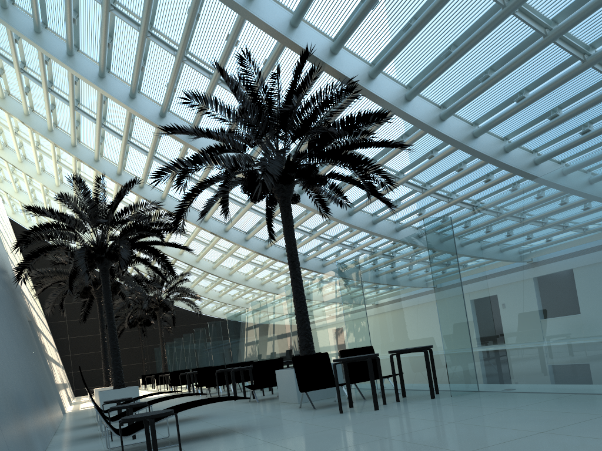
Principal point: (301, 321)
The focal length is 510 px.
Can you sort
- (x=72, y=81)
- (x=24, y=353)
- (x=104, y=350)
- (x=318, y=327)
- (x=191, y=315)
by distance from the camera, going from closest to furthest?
(x=24, y=353)
(x=318, y=327)
(x=72, y=81)
(x=104, y=350)
(x=191, y=315)

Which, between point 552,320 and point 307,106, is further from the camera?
point 307,106

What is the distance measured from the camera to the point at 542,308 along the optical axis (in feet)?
20.9

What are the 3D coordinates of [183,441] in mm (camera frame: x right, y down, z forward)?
(-1552, 1589, 6749)

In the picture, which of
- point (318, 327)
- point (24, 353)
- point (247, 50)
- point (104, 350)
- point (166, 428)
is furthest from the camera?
point (104, 350)

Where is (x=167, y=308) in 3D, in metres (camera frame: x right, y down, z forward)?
(-7.14, -0.69, 27.49)

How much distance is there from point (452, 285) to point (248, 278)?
21.2 m

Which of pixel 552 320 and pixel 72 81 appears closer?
pixel 552 320

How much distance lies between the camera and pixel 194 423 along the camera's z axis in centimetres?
873

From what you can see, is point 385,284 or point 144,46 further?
point 144,46

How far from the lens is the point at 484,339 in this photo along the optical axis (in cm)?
736

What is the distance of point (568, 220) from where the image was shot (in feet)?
19.5

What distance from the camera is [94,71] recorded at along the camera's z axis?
14672 mm

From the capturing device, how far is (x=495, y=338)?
7149 mm

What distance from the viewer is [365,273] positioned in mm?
10110

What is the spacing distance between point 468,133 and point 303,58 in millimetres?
4432

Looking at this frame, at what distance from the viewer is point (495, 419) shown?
517 centimetres

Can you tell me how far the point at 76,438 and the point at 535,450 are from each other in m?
7.77

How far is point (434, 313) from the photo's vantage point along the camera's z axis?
8307 mm

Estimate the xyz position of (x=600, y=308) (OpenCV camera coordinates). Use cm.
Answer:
(332, -14, 568)

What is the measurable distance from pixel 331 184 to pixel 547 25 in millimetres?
5070

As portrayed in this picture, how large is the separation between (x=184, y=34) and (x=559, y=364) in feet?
34.9

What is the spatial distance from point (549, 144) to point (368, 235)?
8.43 meters
